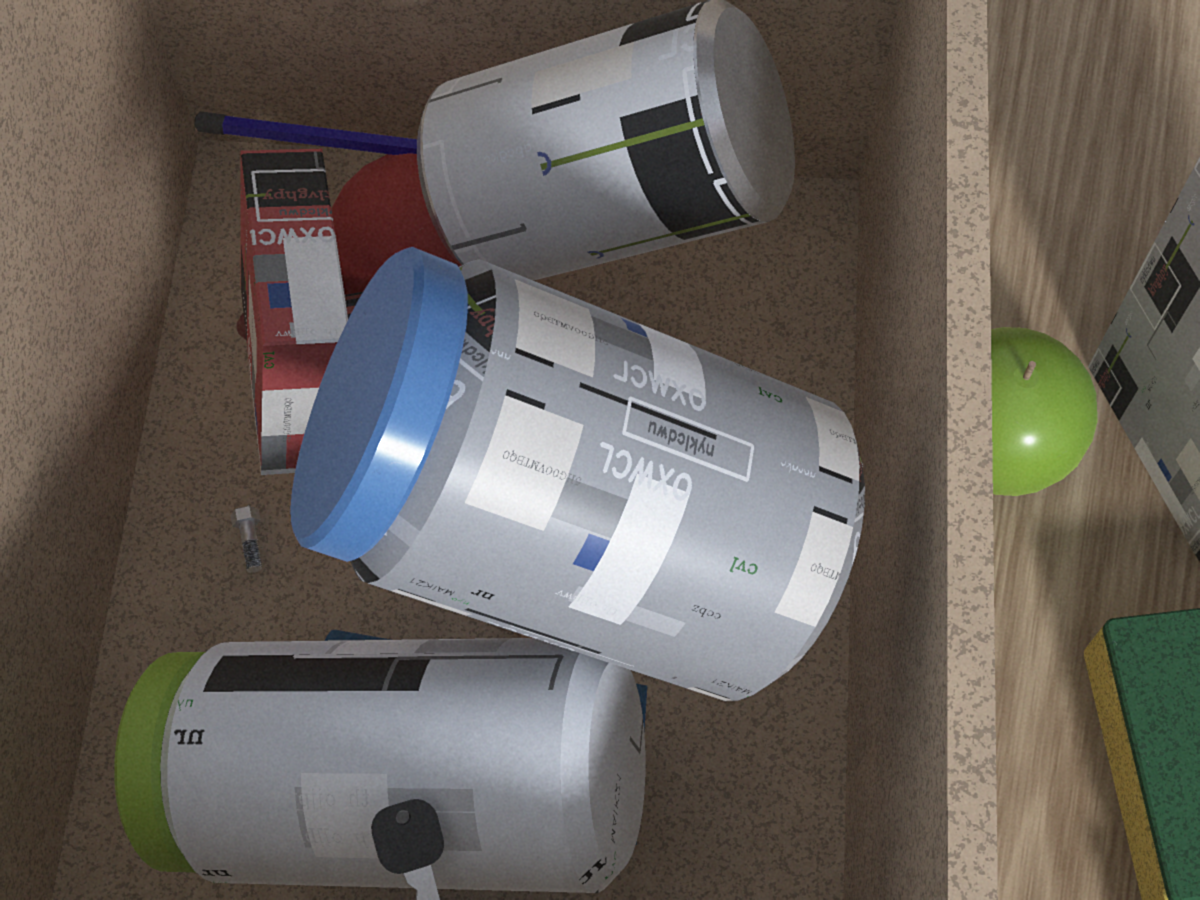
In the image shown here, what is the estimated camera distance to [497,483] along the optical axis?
1.457 ft

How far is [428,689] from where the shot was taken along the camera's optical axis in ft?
1.676

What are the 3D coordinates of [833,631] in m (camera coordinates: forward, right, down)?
(0.682, 0.087, 0.067)

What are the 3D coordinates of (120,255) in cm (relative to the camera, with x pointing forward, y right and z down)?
(67.3, -17.6, -7.1)

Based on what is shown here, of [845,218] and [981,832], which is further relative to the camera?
[845,218]

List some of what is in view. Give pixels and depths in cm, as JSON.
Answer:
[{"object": "box", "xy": [287, 293], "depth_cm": 58.4}, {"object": "jar", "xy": [372, 740], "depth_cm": 50.7}]

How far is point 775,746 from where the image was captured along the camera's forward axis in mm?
664

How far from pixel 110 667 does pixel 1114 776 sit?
368mm

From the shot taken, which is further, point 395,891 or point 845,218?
point 845,218

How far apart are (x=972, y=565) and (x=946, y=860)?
2.93 inches

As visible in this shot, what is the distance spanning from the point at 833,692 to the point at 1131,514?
138mm

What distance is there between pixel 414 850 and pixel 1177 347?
33.2 cm

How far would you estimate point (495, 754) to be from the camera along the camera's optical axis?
1.627 ft

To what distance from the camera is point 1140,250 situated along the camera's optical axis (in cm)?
75.1

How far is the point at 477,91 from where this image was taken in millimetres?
611

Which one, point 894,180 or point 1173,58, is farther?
point 1173,58

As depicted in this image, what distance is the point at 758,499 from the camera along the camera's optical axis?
1.538 ft

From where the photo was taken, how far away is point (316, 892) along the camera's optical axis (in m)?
0.644
